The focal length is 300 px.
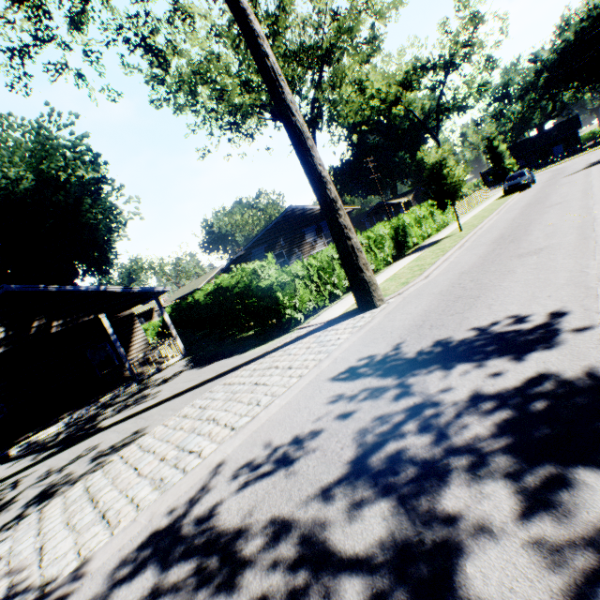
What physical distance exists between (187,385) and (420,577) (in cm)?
921

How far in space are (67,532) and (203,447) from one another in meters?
2.15

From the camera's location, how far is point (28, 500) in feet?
21.1

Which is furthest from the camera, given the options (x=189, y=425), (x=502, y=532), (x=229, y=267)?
(x=229, y=267)

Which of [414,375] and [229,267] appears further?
[229,267]

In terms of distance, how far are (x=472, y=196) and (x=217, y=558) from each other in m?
35.0

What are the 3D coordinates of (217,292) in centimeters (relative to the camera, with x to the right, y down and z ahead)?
(-398, -38, 1439)

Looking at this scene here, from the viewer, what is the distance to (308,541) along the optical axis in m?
2.78

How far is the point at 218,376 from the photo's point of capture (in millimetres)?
9523

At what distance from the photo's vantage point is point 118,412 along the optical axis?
10508 millimetres

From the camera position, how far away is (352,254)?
9.26 m

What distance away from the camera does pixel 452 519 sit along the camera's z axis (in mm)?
2443

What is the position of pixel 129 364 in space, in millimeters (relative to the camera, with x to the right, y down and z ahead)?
(-7918, 2989, 13961)

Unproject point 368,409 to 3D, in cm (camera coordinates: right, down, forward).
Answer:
(101, 160, 439)

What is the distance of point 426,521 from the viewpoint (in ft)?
8.25

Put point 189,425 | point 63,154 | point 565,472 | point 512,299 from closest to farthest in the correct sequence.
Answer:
point 565,472
point 512,299
point 189,425
point 63,154

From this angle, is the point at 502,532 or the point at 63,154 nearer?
the point at 502,532

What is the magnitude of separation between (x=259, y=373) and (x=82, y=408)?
1074cm

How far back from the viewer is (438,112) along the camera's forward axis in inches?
1259

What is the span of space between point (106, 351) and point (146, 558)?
89.6 ft

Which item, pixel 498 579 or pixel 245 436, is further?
pixel 245 436

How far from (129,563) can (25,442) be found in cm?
1157

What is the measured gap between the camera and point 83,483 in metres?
6.02
